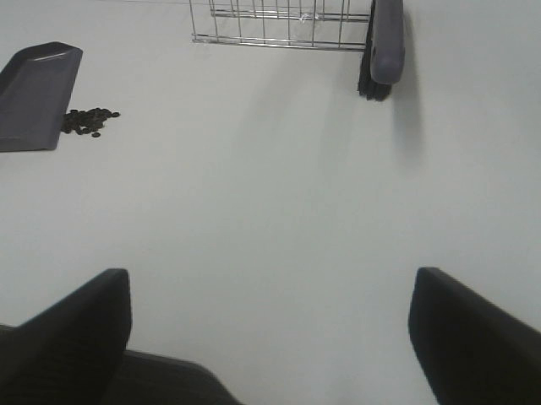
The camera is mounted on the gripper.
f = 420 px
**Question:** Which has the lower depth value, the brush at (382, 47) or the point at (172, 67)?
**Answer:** The brush at (382, 47) is the nearer one.

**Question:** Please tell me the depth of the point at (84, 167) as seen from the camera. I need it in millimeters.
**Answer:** The depth is 462 mm.

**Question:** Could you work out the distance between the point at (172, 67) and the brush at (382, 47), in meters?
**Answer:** Best guess: 0.314 m.

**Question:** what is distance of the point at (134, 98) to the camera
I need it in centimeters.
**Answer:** I'd estimate 53.4 cm.

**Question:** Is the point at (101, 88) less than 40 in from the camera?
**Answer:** Yes

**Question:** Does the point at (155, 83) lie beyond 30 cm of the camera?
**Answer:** Yes

